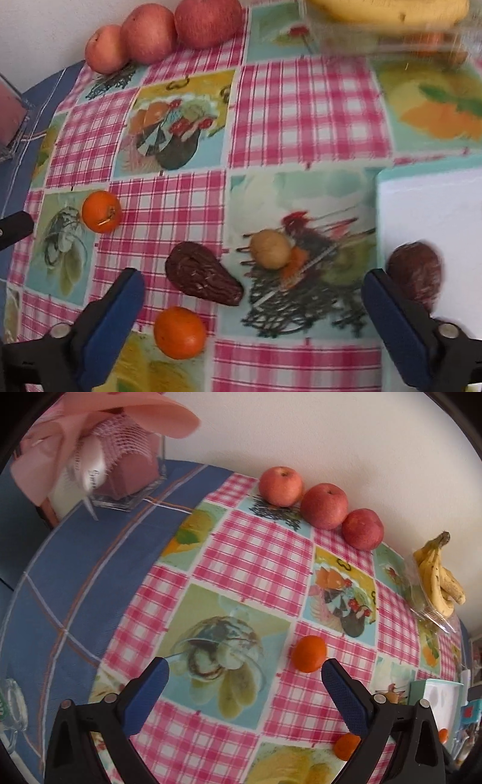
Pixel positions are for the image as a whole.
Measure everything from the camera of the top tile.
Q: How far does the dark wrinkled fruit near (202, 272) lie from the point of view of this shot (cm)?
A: Its depth is about 16.7 cm.
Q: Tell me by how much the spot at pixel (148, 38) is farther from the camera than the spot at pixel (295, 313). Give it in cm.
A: Depth difference is 11.3 cm.
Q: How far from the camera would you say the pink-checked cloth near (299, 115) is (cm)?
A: Maybe 21.5 cm.
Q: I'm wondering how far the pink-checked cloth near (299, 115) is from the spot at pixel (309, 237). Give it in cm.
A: About 9.7 cm.
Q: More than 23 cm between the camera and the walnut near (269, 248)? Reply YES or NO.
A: NO
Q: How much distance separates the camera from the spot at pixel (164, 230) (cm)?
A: That's 21.8 cm.
